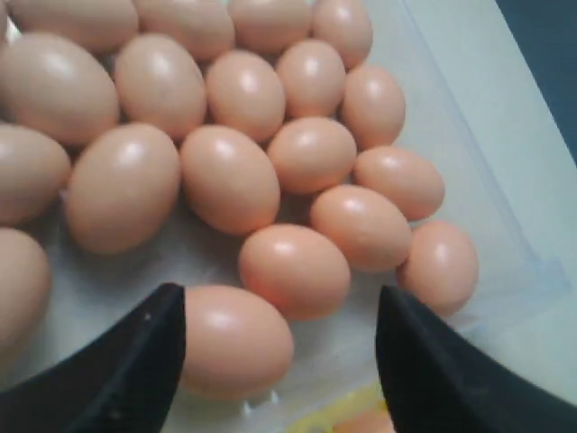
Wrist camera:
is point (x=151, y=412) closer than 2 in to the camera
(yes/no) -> No
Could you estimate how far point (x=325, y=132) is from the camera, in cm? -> Roughly 23.8 cm
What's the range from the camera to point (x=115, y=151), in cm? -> Roughly 18.2 cm
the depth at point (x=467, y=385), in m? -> Roughly 0.074 m
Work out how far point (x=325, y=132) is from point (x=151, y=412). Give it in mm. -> Roughly 172 mm
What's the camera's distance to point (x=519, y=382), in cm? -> Roughly 7.6 cm
